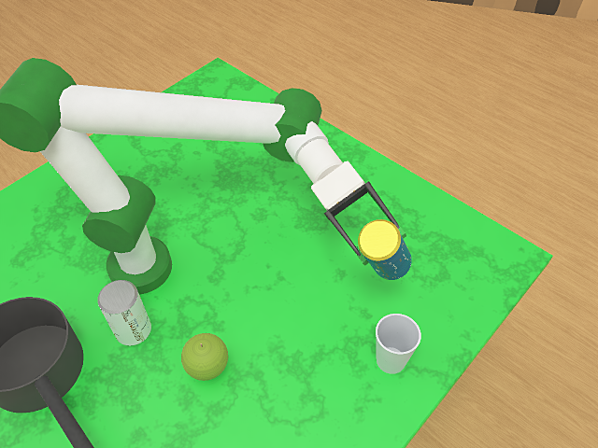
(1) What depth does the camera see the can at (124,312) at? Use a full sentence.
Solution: Along the camera's viewing axis, the can at (124,312) is 96.0 cm out.
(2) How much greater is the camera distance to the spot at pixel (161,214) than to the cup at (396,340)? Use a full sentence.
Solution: Along the viewing axis, the spot at pixel (161,214) lies beyond the cup at (396,340) by 21.7 cm.
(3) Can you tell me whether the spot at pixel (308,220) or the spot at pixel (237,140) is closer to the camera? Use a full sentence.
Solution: Weighing the spot at pixel (308,220) against the spot at pixel (237,140) for camera distance, the nearer is the spot at pixel (237,140).
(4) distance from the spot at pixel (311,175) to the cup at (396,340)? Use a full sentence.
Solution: A straight line from the spot at pixel (311,175) to the cup at (396,340) would be 32.4 cm long.
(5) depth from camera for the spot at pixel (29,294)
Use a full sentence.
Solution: Along the camera's viewing axis, the spot at pixel (29,294) is 111.7 cm out.
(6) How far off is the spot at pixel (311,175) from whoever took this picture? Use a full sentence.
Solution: The distance between the lens and the spot at pixel (311,175) is 100.8 cm.
